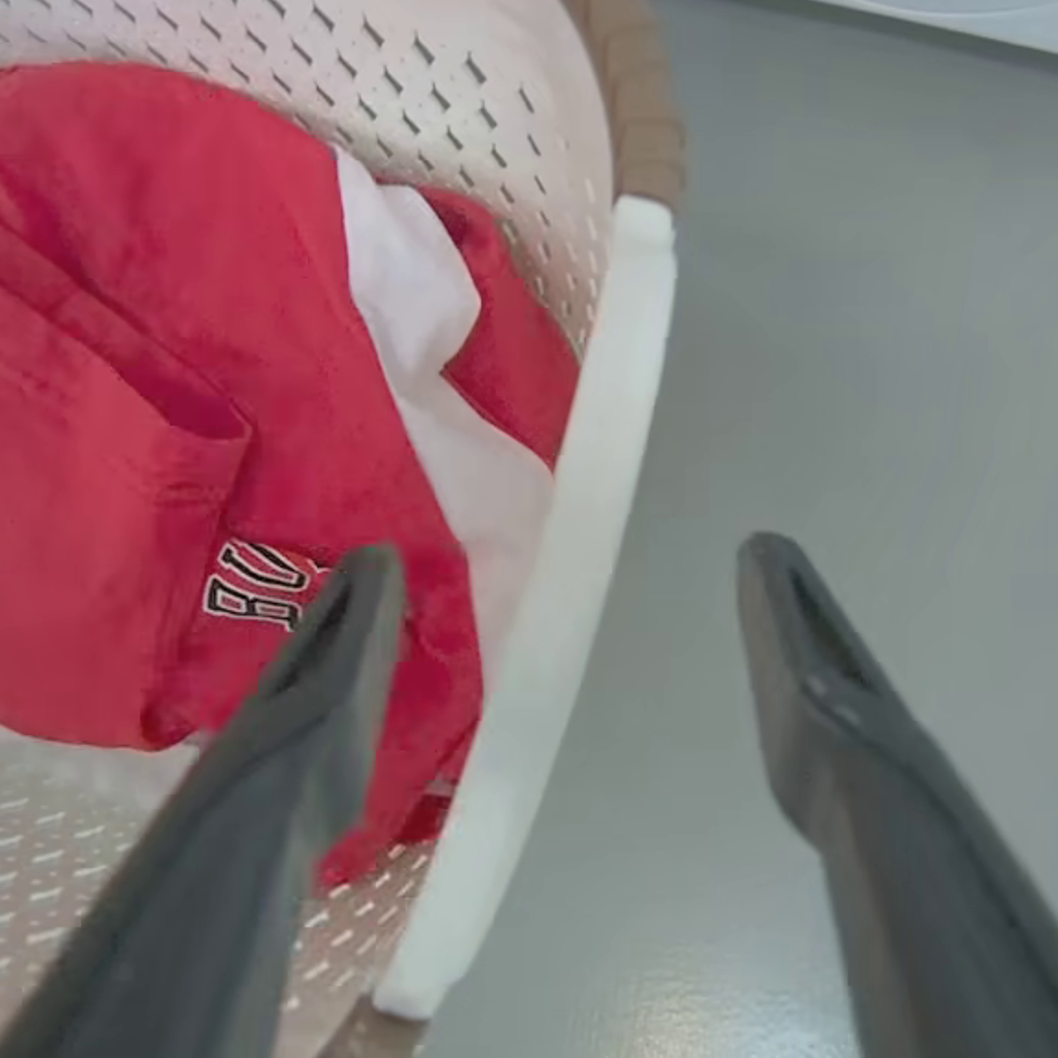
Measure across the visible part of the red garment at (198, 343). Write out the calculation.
Actual span ≈ 15.1 cm
Edges: (43, 736), (286, 122)
Span in pixels = √((286 - 43)² + (736 - 122)²) = 660 px
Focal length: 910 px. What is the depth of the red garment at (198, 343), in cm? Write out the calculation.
Distance from the camera = focal length · actual span / span in pixels = 910 · 15.1 / 660 = 20.8 cm
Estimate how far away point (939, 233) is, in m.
0.259
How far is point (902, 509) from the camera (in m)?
0.253
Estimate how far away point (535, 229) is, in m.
0.214
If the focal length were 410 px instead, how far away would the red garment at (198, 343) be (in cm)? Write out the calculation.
Distance from the camera = focal length · actual span / span in pixels = 410 · 15.1 / 660 = 9.4 cm
